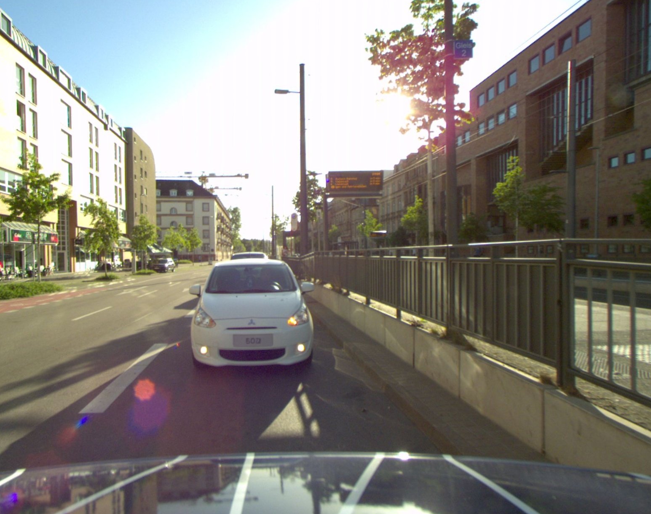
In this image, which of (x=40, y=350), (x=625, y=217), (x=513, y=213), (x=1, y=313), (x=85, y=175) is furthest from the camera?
(x=85, y=175)

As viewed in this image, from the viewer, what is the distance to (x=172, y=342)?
23.1 feet

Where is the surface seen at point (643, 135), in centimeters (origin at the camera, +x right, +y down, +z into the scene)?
(2111, -833, 3139)

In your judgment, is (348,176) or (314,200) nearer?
(348,176)

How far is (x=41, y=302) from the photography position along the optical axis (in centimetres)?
1378

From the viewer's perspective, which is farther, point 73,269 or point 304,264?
point 73,269

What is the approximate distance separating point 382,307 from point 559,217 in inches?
1408

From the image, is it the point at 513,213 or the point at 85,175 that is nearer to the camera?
the point at 513,213

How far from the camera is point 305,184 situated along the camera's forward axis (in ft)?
55.9

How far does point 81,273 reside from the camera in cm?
3306

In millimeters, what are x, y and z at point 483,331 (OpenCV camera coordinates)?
(1301, 643, 3637)

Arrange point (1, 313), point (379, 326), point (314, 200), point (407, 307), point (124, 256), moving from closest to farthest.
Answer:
point (407, 307) → point (379, 326) → point (1, 313) → point (314, 200) → point (124, 256)

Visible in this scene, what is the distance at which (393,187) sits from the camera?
77.9 metres

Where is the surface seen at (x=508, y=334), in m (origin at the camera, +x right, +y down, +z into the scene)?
(1.36, 0.61, 3.32)

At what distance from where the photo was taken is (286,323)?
4971 mm

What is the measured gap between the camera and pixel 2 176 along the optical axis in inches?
1022

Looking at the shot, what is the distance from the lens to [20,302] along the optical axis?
14.2 metres

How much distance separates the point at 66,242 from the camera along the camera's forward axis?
33388 mm

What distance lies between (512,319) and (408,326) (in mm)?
2038

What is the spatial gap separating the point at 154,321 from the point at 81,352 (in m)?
3.17

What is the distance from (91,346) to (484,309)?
264 inches

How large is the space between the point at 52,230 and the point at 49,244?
1383mm

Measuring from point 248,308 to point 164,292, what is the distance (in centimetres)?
1365
